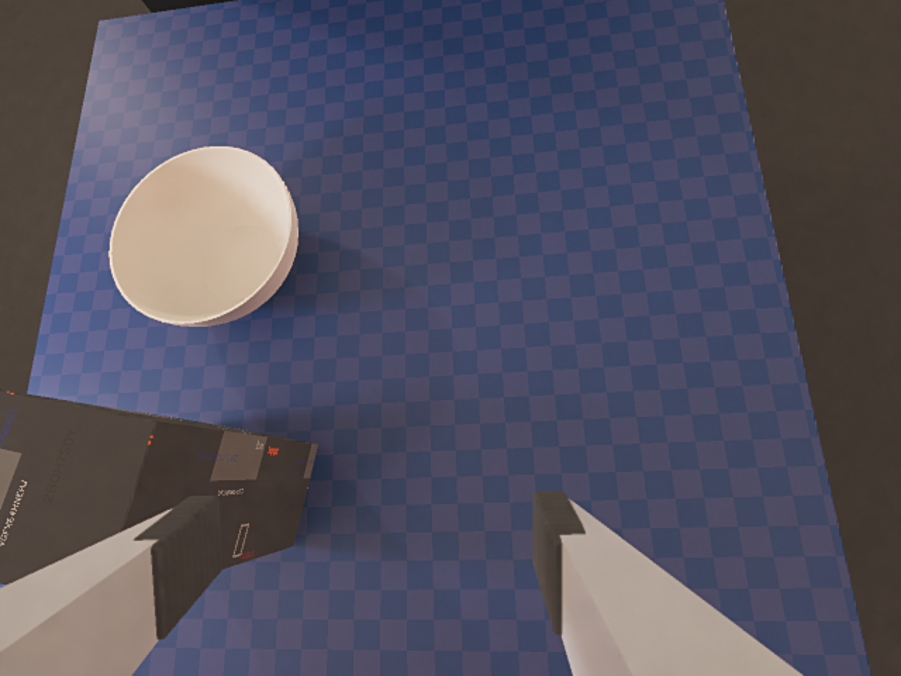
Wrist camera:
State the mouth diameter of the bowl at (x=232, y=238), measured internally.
approximately 0.186 m
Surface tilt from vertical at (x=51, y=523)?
approximately 90°
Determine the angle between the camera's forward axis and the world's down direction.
approximately 17°
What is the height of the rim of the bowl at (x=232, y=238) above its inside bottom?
approximately 0.076 m
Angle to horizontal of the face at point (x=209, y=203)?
approximately 48°
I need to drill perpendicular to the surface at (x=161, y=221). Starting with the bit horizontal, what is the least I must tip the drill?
approximately 31°
